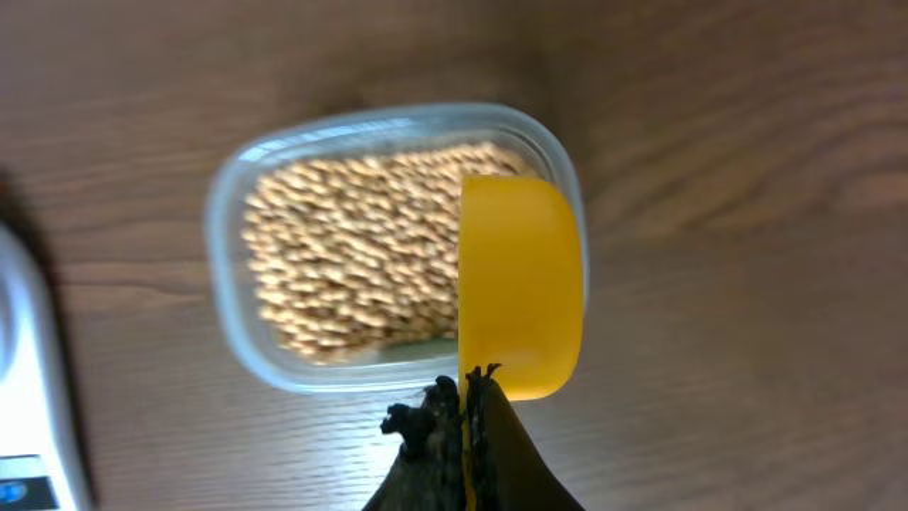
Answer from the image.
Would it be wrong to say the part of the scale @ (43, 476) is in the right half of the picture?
Yes
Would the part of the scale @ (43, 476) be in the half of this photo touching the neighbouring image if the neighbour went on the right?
No
